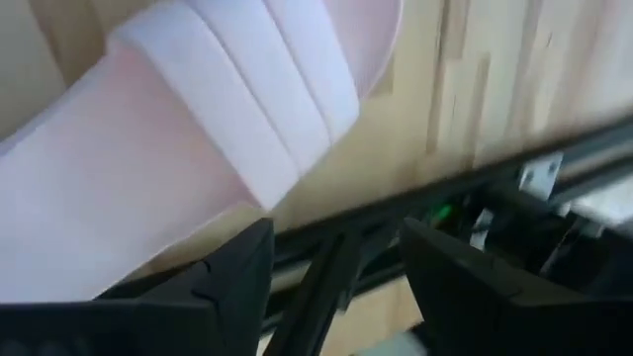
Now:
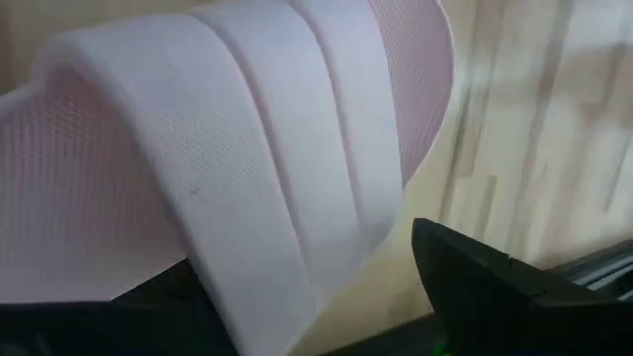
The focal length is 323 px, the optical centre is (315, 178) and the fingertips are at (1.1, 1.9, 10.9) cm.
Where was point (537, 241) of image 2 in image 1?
[544, 116]
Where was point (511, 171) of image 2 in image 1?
[508, 42]
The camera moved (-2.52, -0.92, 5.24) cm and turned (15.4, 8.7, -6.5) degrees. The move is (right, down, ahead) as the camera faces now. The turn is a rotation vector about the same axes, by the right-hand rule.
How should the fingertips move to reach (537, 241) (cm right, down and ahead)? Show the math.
In image 1: (544, 116)
Lens distortion: small
Without the rotation = (544, 116) rotated by (-15.4, -8.7, 6.5) degrees = (476, 226)
Shift in x = 476 - 537 = -61 px
Pixels from centre = 476 - 315 = 161 px
Depth = (focal length × move right - pixels from centre × move ahead) / shift = (323 × (-2.52) - 161 × 5.24) / (-61) = (-813.96 - 843.64) / (-61) = -1657.6 / (-61) = 27.2 cm
Right of the camera ≈ 19.0 cm
Down from the camera ≈ 5.4 cm
From the fingertips = (right, down, depth) - fingertips = (19.0, 5.4, 27.2) - (1.1, 1.9, 10.9) = (17.9, 3.5, 16.3) cm
Between the fingers? no
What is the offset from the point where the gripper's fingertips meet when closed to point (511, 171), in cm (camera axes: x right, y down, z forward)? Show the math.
In image 1: (508, 42)
Lens distortion: small
Without the rotation = (508, 42) rotated by (-15.4, -8.7, 6.5) degrees = (445, 159)
Shift in x = 445 - 511 = -66 px
Pixels from centre = 445 - 315 = 130 px
Depth = (focal length × move right - pixels from centre × move ahead) / shift = (323 × (-2.52) - 130 × 5.24) / (-66) = (-813.96 - 681.2) / (-66) = -1495.16 / (-66) = 22.7 cm
Right of the camera ≈ 14.0 cm
Down from the camera ≈ -0.5 cm
From the fingertips = (right, down, depth) - fingertips = (14.0, -0.5, 22.7) - (1.1, 1.9, 10.9) = (12.9, -2.4, 11.8) cm
Between the fingers? no
